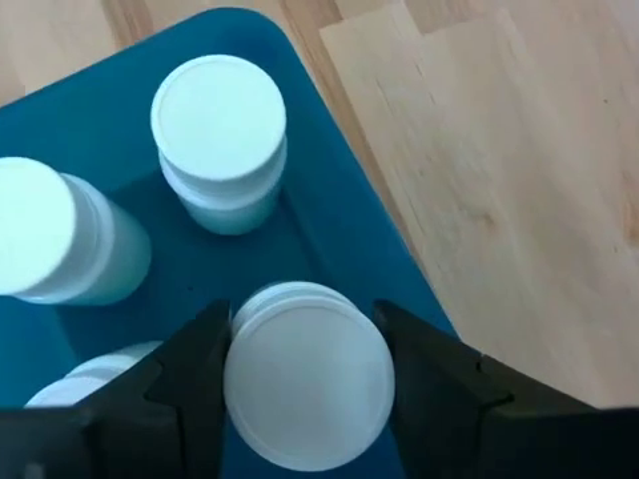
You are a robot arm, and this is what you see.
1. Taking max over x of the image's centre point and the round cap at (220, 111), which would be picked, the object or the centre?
the centre
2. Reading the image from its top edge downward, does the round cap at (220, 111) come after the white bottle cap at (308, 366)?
no
